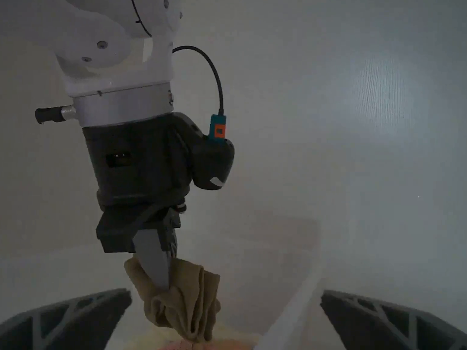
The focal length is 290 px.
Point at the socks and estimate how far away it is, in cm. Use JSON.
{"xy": [186, 303], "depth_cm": 28.1}
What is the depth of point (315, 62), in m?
0.57
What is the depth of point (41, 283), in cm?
65.4
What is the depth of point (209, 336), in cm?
28.0
